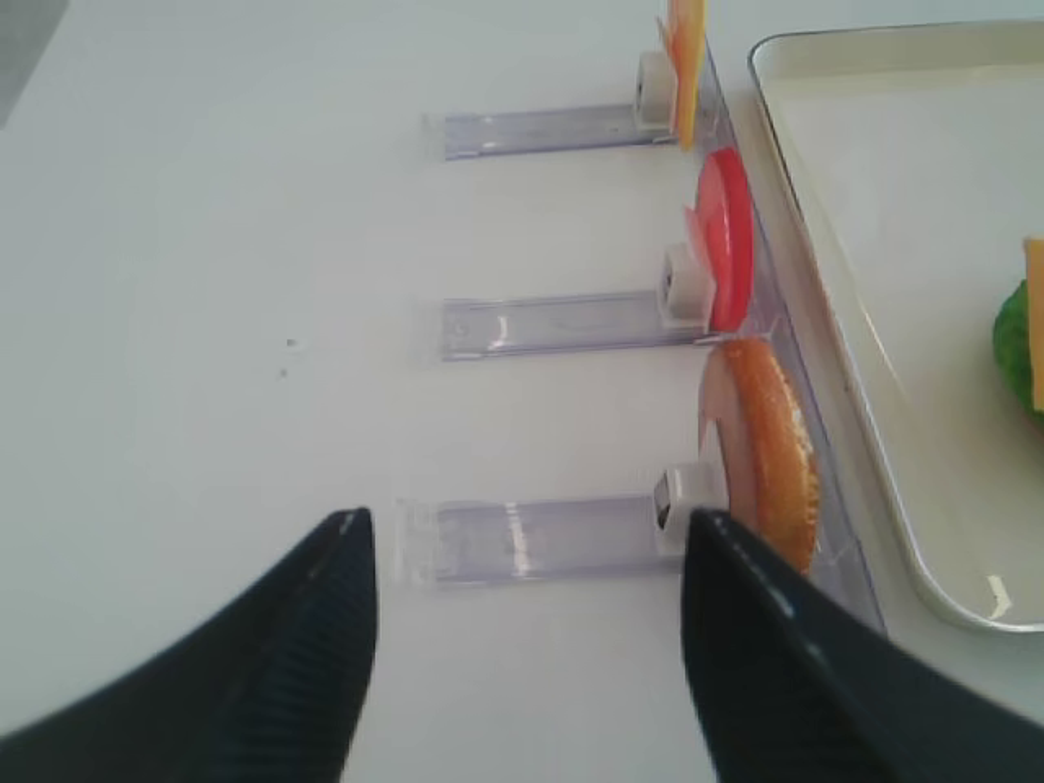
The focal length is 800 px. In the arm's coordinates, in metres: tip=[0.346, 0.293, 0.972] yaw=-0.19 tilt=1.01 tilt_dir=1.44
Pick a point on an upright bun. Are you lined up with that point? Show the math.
Upright bun: pixel (767, 449)
Going straight down, the gripper lands at: (577, 772)
Error right in the image ≈ 0.065 m
Error up in the image ≈ 0.071 m
Image right, in the arm's axes = (cos(yaw), sin(yaw)) = (cos(-0.19), sin(-0.19)) = (0.982, -0.189)
Image up, in the arm's axes = (-sin(yaw), cos(yaw)) = (0.189, 0.982)
Move = error right × image right + error up × image up = 0.065 × (0.982, -0.189) + 0.071 × (0.189, 0.982) = (0.077, 0.057) m
Target = tip + move = (0.346, 0.293) + (0.077, 0.057) = (0.423, 0.350) m
Length of the move = √(0.077² + 0.057²) = 0.096 m
Lined up (within 0.02 m)? 0.096 ≥ 0.02, so no
